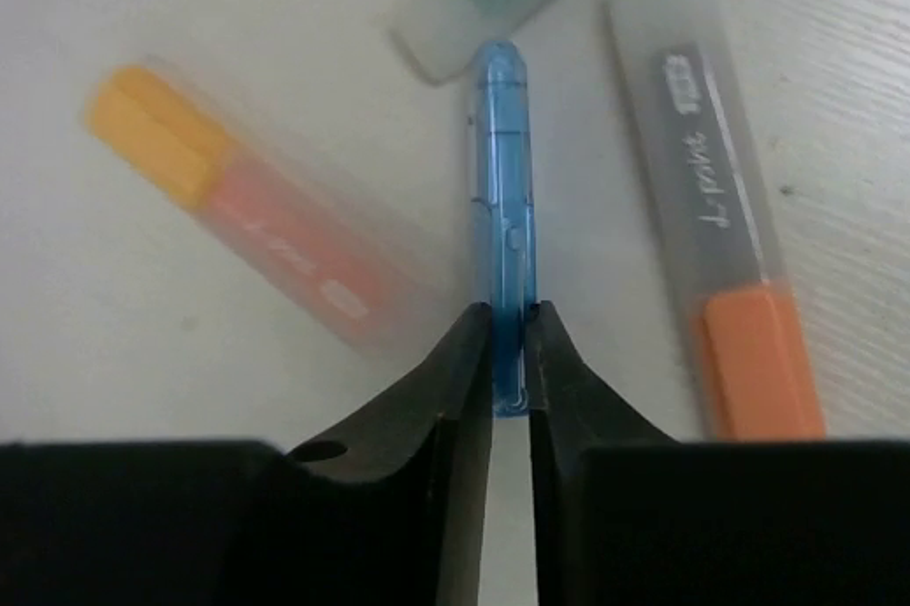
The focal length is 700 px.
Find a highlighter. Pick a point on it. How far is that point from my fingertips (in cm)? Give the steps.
Where the fingertips would meet: at (513, 318), depth ~ 14.9 cm
Highlighter: at (735, 303), depth ~ 15.1 cm
Forward = object depth - fingertip depth = 15.1 - 14.9 = 0.2 cm
Right of the fingertips ~ 4.8 cm
Down from the fingertips ~ -0.3 cm
Total distance = sqrt(forward**2 + right**2 + down**2) = sqrt(0.2**2 + 4.8**2 + (-0.3)**2) = 4.8 cm
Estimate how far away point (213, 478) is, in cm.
3.9
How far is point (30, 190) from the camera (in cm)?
20.1
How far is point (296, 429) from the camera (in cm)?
18.6
